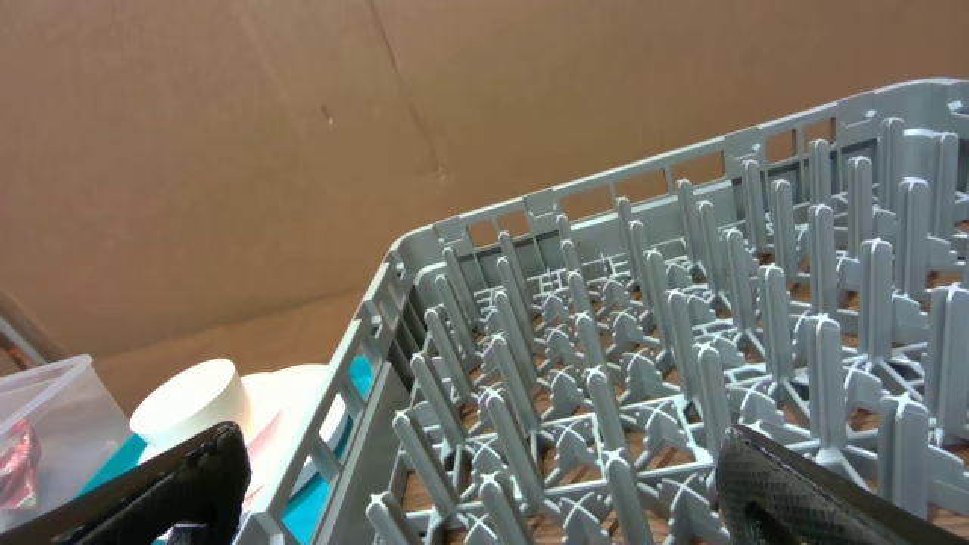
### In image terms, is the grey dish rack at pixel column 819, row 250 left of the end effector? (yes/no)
No

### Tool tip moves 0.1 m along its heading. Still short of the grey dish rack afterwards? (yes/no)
Yes

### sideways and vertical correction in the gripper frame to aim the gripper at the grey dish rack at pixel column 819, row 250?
Right 0.220 m, then down 0.049 m

